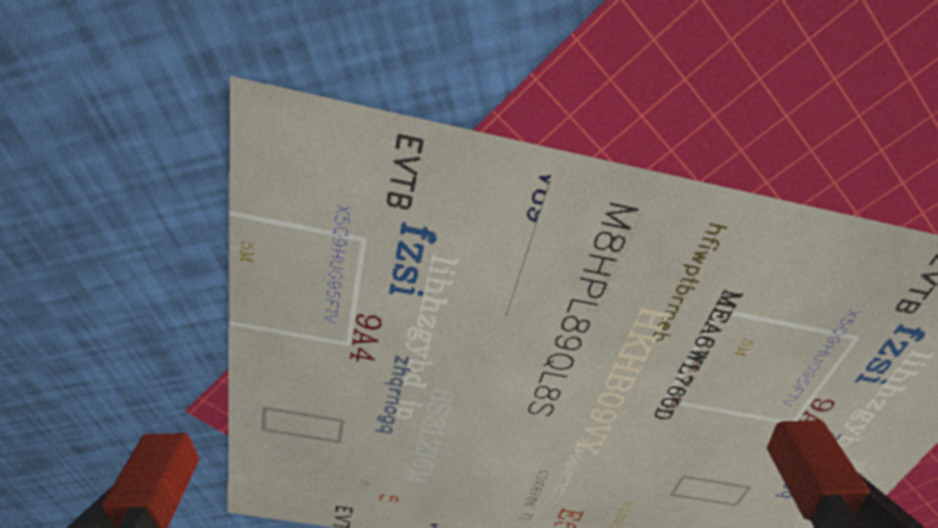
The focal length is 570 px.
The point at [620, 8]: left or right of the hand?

Right!

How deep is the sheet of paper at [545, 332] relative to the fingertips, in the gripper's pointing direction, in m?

It's 0.093 meters.

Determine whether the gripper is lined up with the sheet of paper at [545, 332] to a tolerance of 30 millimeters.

nope

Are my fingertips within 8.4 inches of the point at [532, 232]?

yep

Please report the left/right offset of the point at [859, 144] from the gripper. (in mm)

Roughly 118 millimeters to the right.

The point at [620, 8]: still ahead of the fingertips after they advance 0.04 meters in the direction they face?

yep

